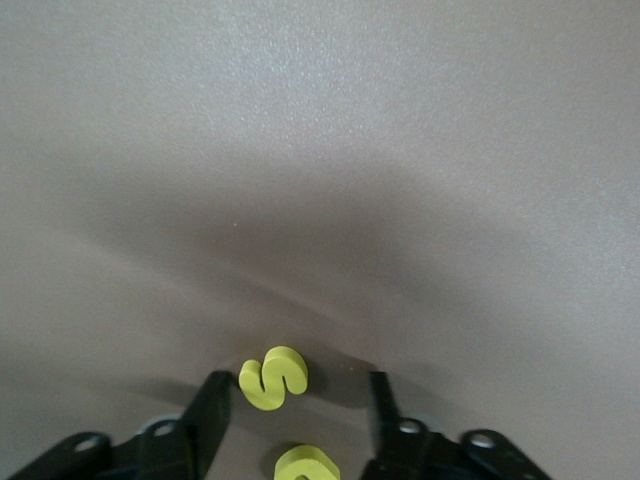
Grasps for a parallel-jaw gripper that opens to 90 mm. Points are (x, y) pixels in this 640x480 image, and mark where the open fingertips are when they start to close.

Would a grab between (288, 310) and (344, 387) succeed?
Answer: No

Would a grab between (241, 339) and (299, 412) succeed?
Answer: Yes

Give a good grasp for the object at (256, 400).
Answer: [[242, 335], [305, 412]]

